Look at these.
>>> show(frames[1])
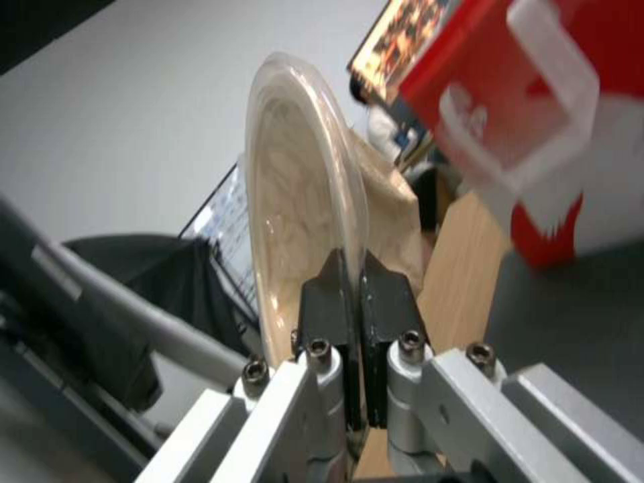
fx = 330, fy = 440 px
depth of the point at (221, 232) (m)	2.611
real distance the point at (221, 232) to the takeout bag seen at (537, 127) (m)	2.499
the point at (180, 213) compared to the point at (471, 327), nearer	point at (471, 327)
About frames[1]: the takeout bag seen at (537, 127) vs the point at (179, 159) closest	takeout bag seen at (537, 127)
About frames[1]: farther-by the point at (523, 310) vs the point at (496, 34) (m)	0.168
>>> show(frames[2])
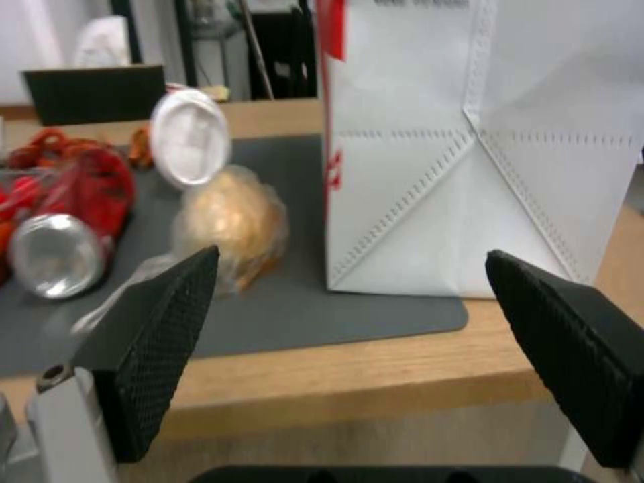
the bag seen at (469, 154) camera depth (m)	0.217
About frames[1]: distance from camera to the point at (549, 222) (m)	0.394
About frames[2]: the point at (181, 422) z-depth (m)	0.196
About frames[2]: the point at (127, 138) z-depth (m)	0.597
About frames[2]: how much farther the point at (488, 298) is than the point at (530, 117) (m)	0.049
